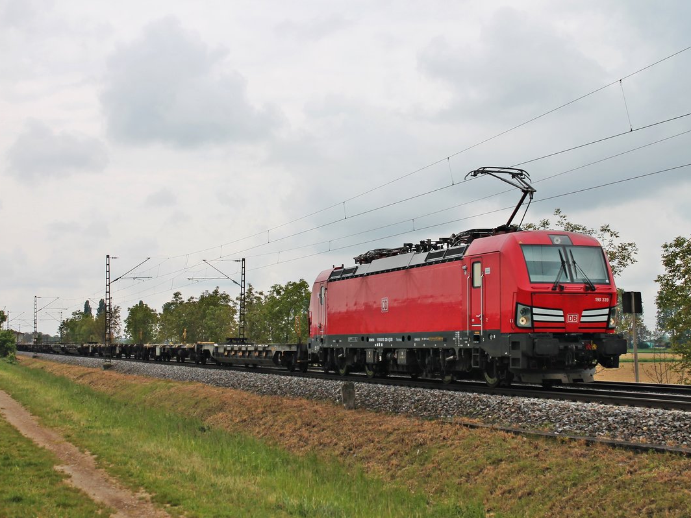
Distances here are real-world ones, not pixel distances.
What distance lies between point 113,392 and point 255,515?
2455 cm

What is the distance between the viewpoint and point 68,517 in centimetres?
972

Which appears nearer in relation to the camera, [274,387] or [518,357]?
[518,357]

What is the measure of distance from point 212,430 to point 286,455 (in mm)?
4509

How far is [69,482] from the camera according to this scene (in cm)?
1223

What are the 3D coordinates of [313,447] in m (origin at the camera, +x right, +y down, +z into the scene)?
(-0.75, 4.38, 16.23)

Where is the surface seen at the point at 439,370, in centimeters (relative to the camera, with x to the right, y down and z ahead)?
(293, 346, 2175)

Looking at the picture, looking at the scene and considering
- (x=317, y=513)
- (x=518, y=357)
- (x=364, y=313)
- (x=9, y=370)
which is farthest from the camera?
(x=9, y=370)

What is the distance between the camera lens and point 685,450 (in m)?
10.0

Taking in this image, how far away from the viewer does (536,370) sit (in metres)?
17.5

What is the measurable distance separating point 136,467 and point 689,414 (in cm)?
1021

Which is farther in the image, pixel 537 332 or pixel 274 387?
pixel 274 387

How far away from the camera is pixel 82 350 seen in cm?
7953

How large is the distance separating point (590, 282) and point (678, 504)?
9.99 meters

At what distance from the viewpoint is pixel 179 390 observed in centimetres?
2721

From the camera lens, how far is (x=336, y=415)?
17670 mm

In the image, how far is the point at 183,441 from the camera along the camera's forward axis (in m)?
17.6

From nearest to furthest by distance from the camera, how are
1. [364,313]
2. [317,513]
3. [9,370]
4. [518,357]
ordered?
[317,513], [518,357], [364,313], [9,370]

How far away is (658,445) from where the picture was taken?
10615mm

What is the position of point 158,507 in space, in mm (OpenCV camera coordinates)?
(-2884, 3824, 10731)

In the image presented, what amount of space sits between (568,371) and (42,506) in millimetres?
12613

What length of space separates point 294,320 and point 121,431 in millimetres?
46827

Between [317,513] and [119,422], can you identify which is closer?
[317,513]
